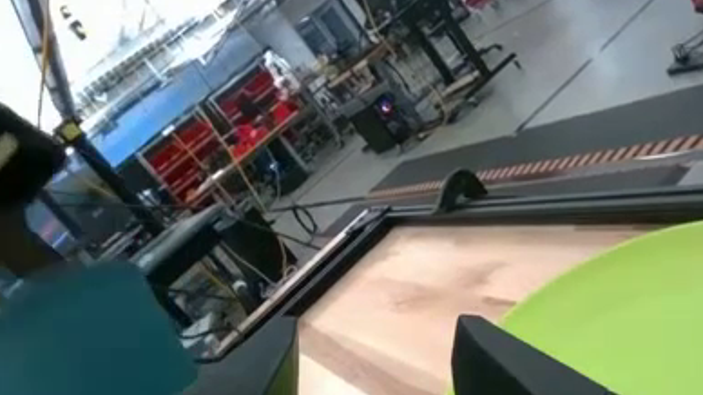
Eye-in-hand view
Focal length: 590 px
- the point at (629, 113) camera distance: 2.67 m.
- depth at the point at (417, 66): 4.73 m.
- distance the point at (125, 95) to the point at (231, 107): 0.80 m.
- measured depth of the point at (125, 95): 4.47 m.
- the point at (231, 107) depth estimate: 4.70 m.
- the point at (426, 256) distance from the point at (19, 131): 0.52 m.
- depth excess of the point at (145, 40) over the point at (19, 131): 4.25 m.
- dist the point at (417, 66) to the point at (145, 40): 2.11 m.
